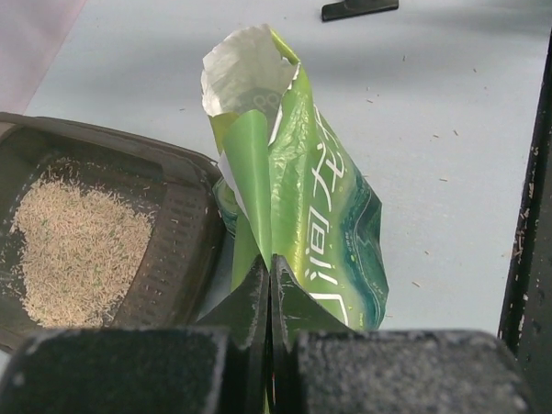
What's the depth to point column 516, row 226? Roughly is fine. Approximately 36 cm.
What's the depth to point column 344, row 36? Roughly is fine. Approximately 48 cm.
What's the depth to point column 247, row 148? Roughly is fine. Approximately 17 cm.
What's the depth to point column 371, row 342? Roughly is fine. Approximately 4 cm.
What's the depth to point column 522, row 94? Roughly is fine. Approximately 40 cm.
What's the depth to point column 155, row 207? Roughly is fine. Approximately 45 cm.
